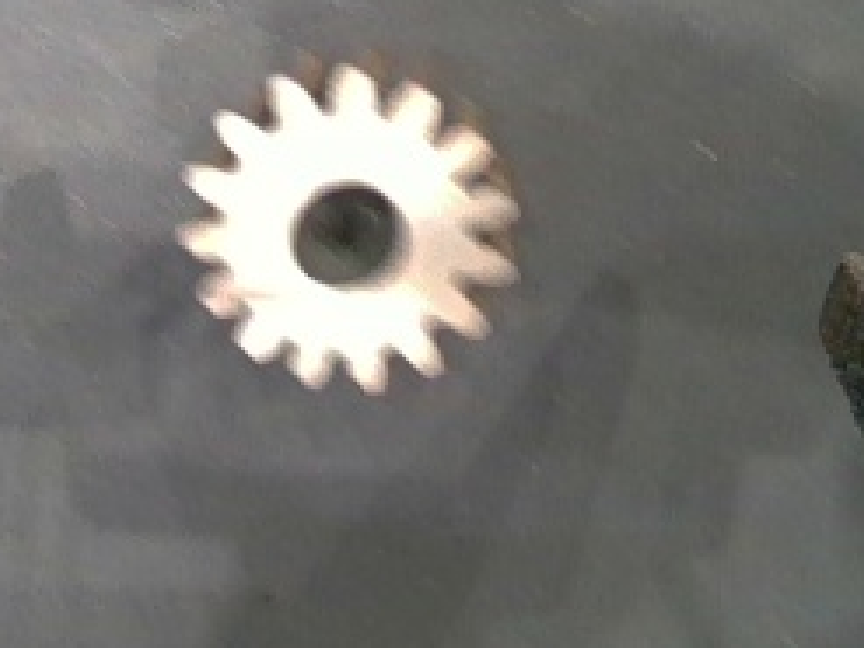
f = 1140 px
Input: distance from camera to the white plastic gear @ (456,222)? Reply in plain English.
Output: Roughly 0.144m.
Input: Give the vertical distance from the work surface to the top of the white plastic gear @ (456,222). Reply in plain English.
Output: It reaches 0.024m.
